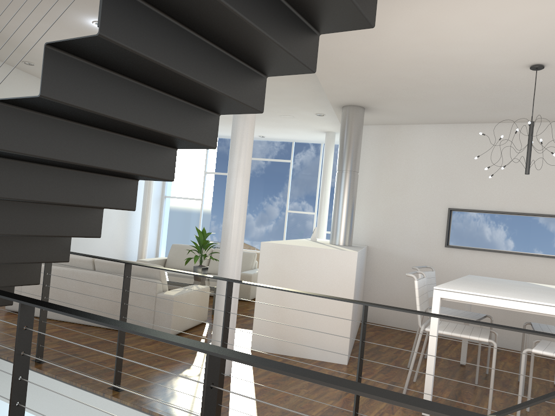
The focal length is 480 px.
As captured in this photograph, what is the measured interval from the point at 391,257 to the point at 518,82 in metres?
2.29

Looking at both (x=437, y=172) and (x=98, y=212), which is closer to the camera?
(x=98, y=212)

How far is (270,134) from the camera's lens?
7.68 metres

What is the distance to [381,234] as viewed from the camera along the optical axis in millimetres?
5306

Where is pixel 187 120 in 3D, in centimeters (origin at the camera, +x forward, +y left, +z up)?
(210, 39, 44)

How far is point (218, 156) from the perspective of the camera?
8555 mm

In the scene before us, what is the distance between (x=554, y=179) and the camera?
14.8 feet

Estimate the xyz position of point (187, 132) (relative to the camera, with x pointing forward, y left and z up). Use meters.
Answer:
(2.11, 0.39, 0.39)

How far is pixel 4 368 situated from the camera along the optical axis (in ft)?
9.93

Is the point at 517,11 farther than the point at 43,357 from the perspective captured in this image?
No

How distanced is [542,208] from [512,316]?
3.51ft

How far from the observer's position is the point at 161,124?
1.97 m

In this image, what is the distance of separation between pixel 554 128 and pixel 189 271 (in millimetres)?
4642

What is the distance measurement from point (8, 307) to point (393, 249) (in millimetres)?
3782

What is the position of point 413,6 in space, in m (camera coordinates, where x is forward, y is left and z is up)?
(2.52, -0.71, 1.12)

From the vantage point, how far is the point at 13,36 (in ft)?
13.7

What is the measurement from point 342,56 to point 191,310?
7.90 ft

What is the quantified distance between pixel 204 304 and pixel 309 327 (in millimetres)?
1224

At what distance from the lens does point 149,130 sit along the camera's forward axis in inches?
76.0

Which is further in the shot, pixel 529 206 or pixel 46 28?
pixel 529 206

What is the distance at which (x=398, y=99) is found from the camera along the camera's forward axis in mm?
4296

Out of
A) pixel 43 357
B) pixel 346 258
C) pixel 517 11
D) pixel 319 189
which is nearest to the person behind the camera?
pixel 517 11

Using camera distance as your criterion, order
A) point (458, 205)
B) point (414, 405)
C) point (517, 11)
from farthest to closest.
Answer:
point (458, 205)
point (517, 11)
point (414, 405)
